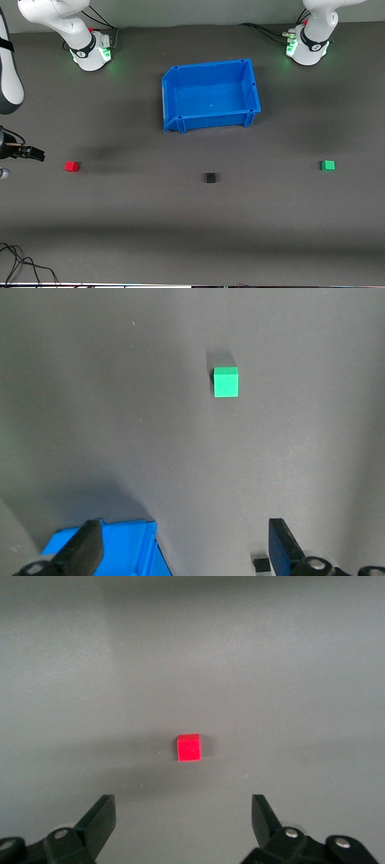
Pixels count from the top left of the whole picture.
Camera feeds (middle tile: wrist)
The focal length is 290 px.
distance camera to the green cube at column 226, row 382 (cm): 40.9
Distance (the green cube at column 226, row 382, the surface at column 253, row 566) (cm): 49.2
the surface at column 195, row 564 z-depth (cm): 69.2
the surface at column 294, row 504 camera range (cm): 56.4
